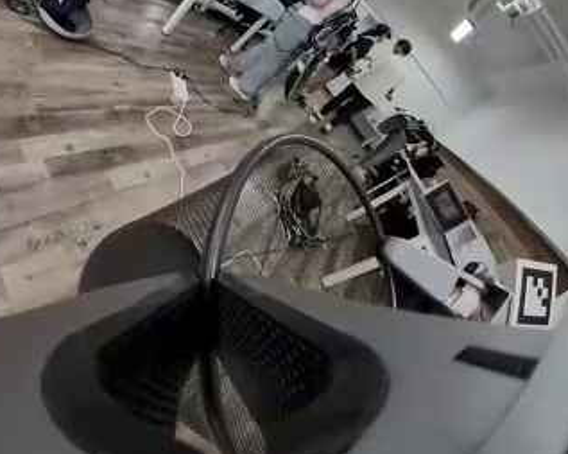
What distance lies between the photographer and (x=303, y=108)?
3.65 meters

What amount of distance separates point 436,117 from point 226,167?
5588mm

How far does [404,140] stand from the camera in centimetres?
402.7

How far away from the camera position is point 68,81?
804 millimetres

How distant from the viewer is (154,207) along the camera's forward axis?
103.8 cm

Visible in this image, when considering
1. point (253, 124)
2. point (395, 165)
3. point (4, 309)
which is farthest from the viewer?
point (395, 165)

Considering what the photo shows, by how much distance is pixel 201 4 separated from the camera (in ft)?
7.74

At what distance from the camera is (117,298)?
0.08 metres

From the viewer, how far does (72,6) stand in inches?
30.19

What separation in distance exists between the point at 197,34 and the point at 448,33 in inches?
209.63

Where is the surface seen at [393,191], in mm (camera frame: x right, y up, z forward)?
(1055, 302, 2656)

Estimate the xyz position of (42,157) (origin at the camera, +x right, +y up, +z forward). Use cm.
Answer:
(-81.4, 18.6, 66.6)

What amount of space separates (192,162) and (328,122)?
10.800 feet

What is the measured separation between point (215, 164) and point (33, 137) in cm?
97.8

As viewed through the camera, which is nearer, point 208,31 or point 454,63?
point 208,31

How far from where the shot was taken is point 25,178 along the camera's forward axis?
608 mm

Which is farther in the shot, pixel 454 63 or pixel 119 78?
pixel 454 63
